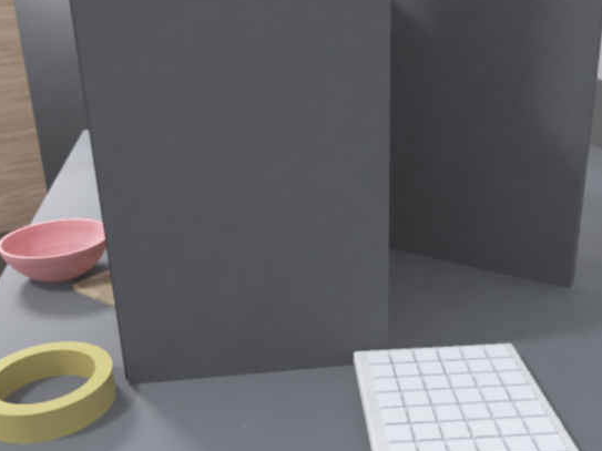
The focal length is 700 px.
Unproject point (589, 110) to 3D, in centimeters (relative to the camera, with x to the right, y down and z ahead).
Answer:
(25.8, -10.3, 62.3)

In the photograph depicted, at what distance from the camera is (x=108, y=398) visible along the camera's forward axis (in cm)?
52.7

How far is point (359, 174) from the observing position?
1.692 ft

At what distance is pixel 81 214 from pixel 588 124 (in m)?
0.65

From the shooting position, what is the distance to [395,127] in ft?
2.44

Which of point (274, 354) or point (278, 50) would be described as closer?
point (278, 50)

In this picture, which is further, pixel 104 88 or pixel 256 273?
pixel 256 273

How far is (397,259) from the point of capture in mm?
771

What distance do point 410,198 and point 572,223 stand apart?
0.17 metres

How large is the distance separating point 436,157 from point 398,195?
0.07m

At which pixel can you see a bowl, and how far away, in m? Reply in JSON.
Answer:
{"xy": [53, 244], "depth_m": 0.799}

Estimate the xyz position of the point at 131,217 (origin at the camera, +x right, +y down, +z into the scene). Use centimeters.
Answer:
(-12.4, -0.6, 51.0)

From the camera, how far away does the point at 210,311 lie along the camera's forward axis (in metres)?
0.54

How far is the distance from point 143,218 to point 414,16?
35.6 centimetres

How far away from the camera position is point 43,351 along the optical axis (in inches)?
22.25

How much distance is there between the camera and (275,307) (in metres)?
0.55

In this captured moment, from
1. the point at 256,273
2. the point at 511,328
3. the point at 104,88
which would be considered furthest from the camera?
the point at 511,328

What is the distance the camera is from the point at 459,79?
0.69 meters
